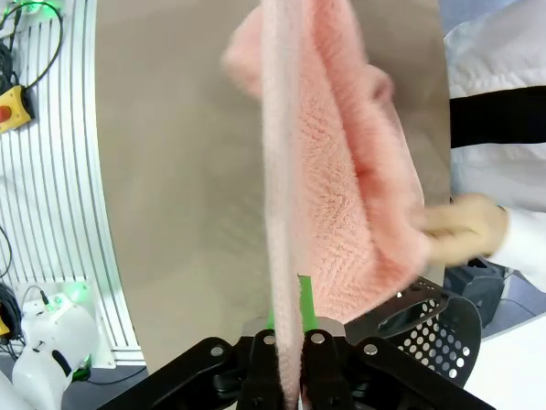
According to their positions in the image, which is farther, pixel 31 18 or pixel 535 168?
pixel 31 18

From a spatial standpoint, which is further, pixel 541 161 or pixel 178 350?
pixel 178 350

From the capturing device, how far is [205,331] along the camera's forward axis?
0.553m

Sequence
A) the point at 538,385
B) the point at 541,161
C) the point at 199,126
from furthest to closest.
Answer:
the point at 538,385 > the point at 199,126 > the point at 541,161

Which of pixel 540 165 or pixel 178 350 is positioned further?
pixel 178 350

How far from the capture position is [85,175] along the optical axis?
1.991ft

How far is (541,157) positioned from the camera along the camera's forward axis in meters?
0.339

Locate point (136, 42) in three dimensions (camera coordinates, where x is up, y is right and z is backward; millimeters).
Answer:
(255, -214, -446)

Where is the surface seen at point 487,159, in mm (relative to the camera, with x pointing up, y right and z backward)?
(75, 344, -450)

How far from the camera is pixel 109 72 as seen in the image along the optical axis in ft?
1.476

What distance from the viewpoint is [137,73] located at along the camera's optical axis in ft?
1.498

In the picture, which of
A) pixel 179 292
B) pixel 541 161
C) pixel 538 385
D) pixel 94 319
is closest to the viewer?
pixel 541 161

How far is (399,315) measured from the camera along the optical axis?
1.187 ft

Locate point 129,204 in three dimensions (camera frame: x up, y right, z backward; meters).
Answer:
(0.002, -0.229, -0.495)

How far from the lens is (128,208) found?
0.496 m

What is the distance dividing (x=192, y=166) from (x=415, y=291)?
1.194 feet

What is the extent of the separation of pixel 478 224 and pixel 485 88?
0.883ft

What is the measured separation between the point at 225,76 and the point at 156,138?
0.141 metres

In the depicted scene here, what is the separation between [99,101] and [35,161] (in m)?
0.285

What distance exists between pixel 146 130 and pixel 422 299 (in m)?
0.450

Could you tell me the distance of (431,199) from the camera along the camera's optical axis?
0.552 m

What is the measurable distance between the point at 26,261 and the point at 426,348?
874mm

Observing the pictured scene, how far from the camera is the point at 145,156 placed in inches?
19.04
